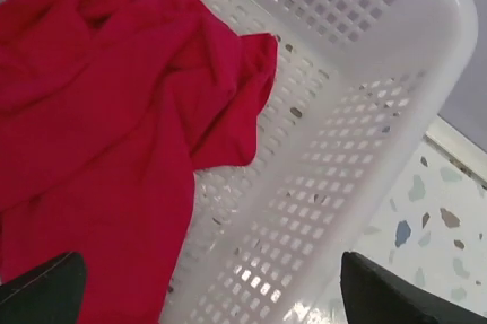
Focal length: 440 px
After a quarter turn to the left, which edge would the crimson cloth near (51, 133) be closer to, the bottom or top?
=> bottom
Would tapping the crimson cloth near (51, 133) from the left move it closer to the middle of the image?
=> yes
